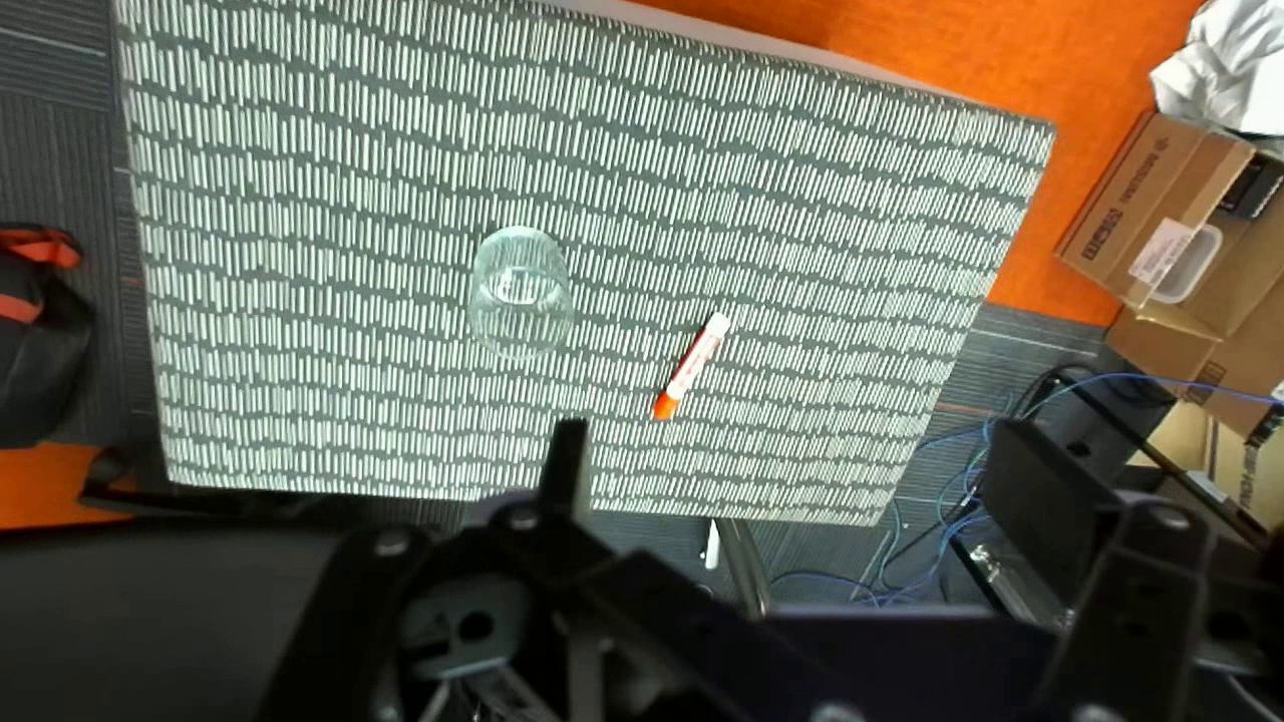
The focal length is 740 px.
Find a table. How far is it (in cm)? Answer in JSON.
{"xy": [302, 401], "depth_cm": 67.0}
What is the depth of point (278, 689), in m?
0.08
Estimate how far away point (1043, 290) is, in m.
1.41
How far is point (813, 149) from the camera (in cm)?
61.3
